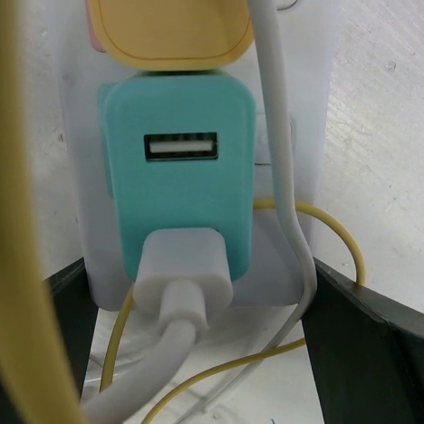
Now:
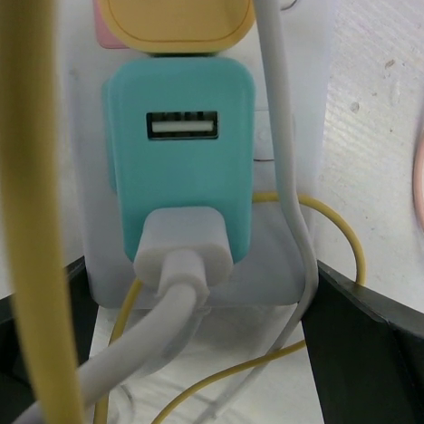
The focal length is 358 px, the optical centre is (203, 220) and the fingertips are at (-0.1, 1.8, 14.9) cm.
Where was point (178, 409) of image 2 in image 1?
[169, 405]
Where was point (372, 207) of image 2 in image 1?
[397, 175]
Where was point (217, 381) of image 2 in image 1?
[210, 377]
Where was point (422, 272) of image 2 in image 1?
out of view
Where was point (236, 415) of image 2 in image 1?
[226, 410]
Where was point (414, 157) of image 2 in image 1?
out of view
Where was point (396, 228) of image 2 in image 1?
[418, 200]
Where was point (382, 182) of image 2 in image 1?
[409, 149]
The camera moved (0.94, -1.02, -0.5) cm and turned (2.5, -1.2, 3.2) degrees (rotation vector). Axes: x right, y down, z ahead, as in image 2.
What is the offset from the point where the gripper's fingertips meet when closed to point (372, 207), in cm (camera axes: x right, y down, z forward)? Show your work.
Same point in image 1: (397, 175)
Lens distortion: small
Without the rotation = (397, 175) rotated by (-2.5, 1.2, -3.2) degrees = (403, 179)
Disparity in x = 403 - 372 = 31 px
Pixels from centre = 403 - 203 = 200 px
Depth = (focal length * move right - pixels from centre * move ahead) / disparity = (358 * 0.94 - 200 * (-0.5)) / 31 = (336.52 - (-100)) / 31 = 436.52 / 31 = 14.1 cm
Right of the camera = (x - centre x) * depth / focal length = (372 - 203) * 14.1 / 358 = 6.7 cm
Down from the camera = (y - centre y) * depth / focal length = (207 - 220) * 14.1 / 358 = -0.5 cm
From the fingertips = (right, down, depth) - fingertips = (6.7, -0.5, 14.1) - (-0.1, 1.8, 14.9) = (6.8, -2.3, -0.8) cm
Would closing now pinch that exact spot? no
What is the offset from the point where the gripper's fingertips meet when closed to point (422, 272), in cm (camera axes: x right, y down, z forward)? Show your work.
Same point in image 1: out of view, so can't triangulate
Depth by eye: about 14.9 cm
Right of the camera: about 9.3 cm
Down from the camera: about 2.2 cm
From the fingertips = (right, down, depth) - fingertips = (9.3, 2.2, 14.9) - (-0.1, 1.8, 14.9) = (9.4, 0.4, 0.0) cm
Would closing now pinch that exact spot? no
